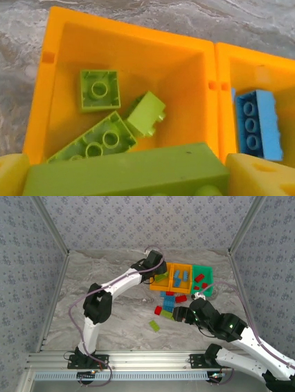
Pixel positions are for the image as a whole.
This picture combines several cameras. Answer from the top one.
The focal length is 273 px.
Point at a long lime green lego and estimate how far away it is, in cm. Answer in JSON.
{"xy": [126, 182], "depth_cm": 7.9}
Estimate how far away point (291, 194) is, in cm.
6.8
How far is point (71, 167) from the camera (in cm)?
8.6
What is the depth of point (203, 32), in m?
0.302
